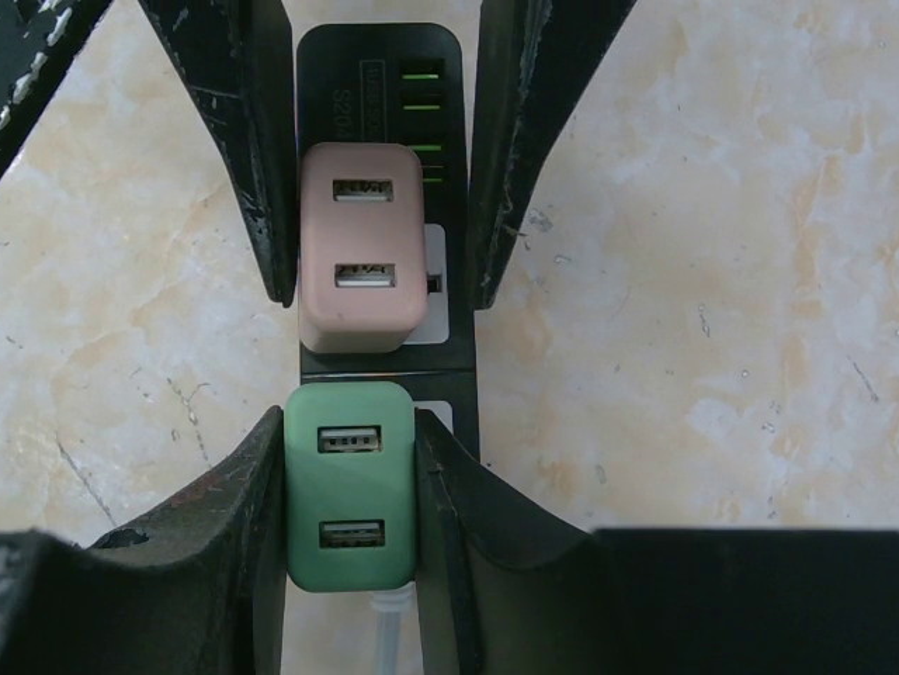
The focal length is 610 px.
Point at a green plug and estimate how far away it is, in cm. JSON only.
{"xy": [350, 418], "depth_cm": 11.7}
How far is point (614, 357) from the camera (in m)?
0.199
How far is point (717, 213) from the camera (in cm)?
20.5
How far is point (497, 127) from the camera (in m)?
0.107
